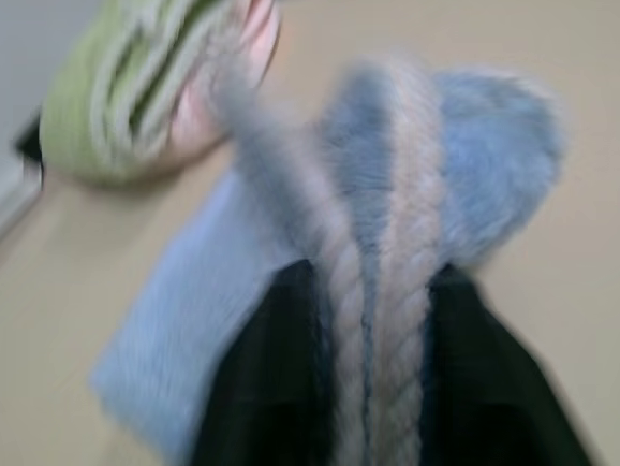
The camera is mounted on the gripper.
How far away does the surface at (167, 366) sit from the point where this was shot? The surface at (167, 366) sits about 11.0 cm away.
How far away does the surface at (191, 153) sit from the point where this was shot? The surface at (191, 153) sits about 27.9 cm away.
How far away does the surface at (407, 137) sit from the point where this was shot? The surface at (407, 137) sits about 9.2 cm away.
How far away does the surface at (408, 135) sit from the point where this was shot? The surface at (408, 135) sits about 9.2 cm away.
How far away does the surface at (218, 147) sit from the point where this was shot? The surface at (218, 147) sits about 30.5 cm away.
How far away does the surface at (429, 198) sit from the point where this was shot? The surface at (429, 198) sits about 8.4 cm away.
